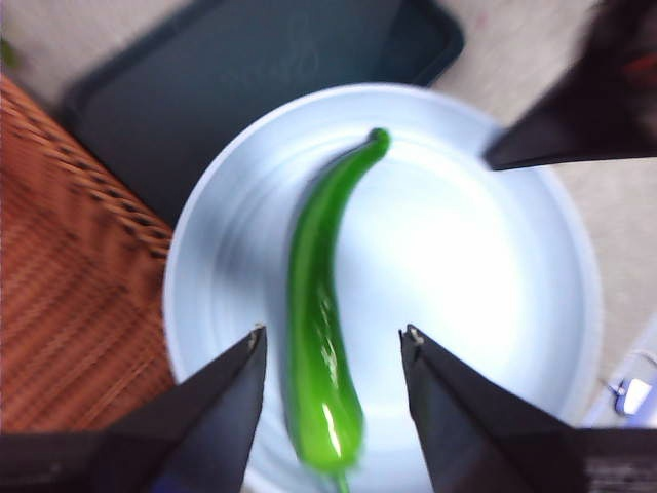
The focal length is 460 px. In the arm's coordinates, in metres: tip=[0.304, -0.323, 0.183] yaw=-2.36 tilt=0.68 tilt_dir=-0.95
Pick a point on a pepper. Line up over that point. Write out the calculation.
Pepper: pixel (323, 329)
Going straight down, the gripper lands at: (313, 362)
Error right in the picture ≈ 0.004 m
Error up in the picture ≈ 0.014 m
Picture right, in the arm's axes = (cos(yaw), sin(yaw)) = (cos(-2.36), sin(-2.36)) = (-0.710, -0.704)
Picture up, in the arm's axes = (-sin(yaw), cos(yaw)) = (0.704, -0.710)
Move = error right * picture right + error up * picture up = 0.004 * (-0.710, -0.704) + 0.014 * (0.704, -0.710) = (0.007, -0.013) m
Target = tip + move = (0.304, -0.323) + (0.007, -0.013) = (0.311, -0.336) m
Distance to move = sqrt(0.007^2 + (-0.013)^2) = 0.015 m
Lined up to begin with (within 0.02 m)? 0.015 < 0.02, so yes
